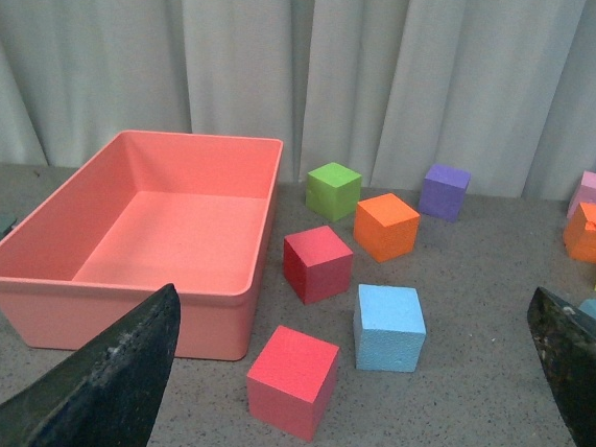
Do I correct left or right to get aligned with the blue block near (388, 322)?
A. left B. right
B
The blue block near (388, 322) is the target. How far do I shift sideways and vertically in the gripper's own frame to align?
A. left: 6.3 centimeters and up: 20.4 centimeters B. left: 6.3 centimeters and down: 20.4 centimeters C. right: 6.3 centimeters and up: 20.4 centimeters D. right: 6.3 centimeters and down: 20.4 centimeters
D
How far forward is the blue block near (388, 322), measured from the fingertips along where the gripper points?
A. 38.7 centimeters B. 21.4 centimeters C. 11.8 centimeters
B
